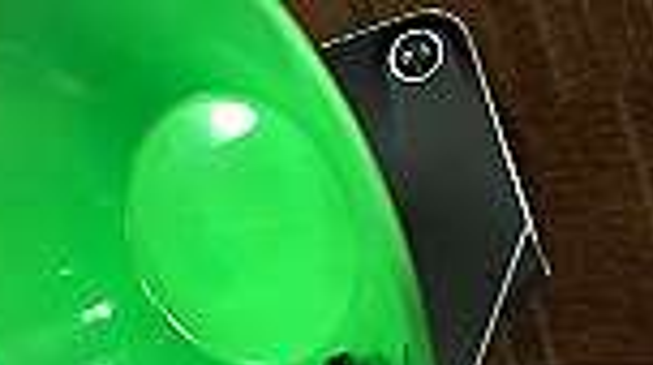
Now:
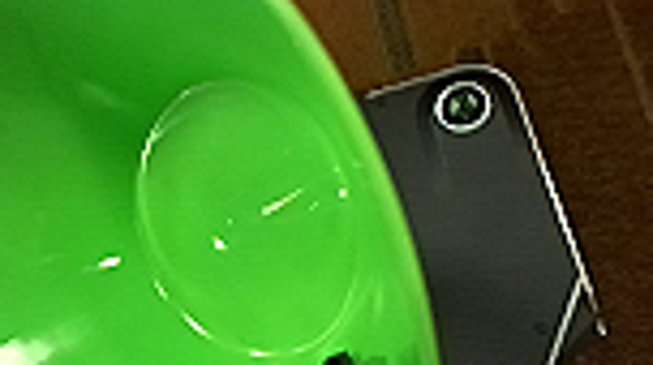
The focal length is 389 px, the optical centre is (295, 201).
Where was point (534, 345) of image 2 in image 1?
[483, 292]
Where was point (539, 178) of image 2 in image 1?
[487, 120]
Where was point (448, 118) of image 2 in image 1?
[401, 66]
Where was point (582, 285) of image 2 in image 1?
[528, 231]
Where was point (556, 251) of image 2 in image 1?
[505, 196]
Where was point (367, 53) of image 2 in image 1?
[325, 4]
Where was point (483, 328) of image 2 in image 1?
[436, 275]
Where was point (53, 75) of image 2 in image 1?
out of view
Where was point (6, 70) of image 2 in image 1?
out of view
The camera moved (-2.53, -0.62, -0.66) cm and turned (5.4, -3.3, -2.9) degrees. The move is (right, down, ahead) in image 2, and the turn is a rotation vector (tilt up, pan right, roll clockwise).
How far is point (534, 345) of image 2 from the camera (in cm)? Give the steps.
Same point in image 1: (483, 292)
Lens distortion: small
Corrected for the turn = (483, 292) rotated by (-5.4, 3.3, 2.9) degrees = (511, 346)
Disparity in x = 511 − 534 = -23 px
Pixels from centre = 511 − 295 = 216 px
Depth = (focal length × move right − pixels from centre × move ahead) ÷ disparity = (389 × (-2.53) − 216 × (-0.66)) ÷ (-23) = (-984.17 − (-142.56)) ÷ (-23) = -841.61 ÷ (-23) = 36.6 cm
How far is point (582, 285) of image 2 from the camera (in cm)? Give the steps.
Same point in image 1: (528, 231)
Lens distortion: small
Corrected for the turn = (528, 231) rotated by (-5.4, 3.3, 2.9) degrees = (560, 283)
Disparity in x = 560 − 582 = -22 px
Pixels from centre = 560 − 295 = 265 px
Depth = (focal length × move right − pixels from centre × move ahead) ÷ disparity = (389 × (-2.53) − 265 × (-0.66)) ÷ (-22) = (-984.17 − (-174.9)) ÷ (-22) = -809.27 ÷ (-22) = 36.8 cm
